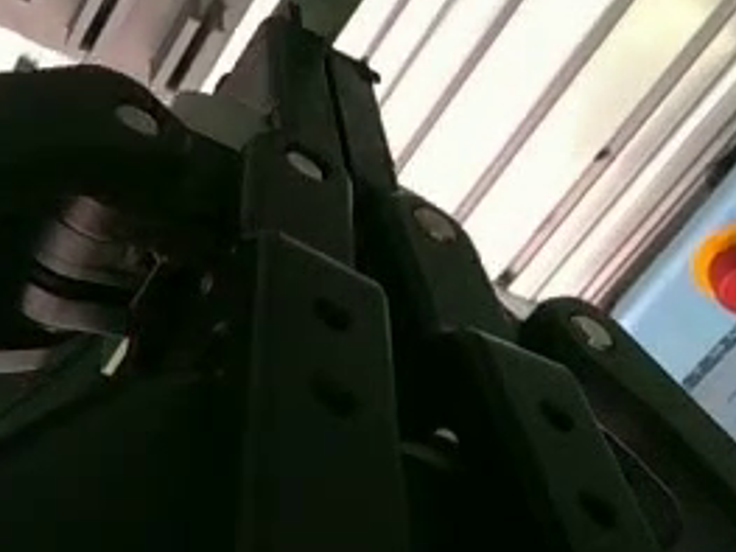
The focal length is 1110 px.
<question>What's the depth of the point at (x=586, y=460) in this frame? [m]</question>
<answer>0.097</answer>
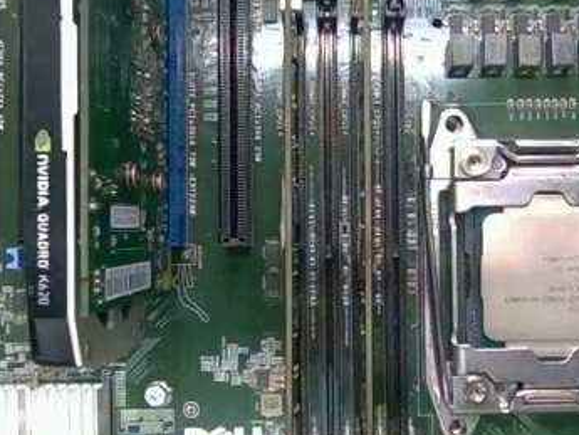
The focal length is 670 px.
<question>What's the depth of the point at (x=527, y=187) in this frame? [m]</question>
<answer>0.197</answer>
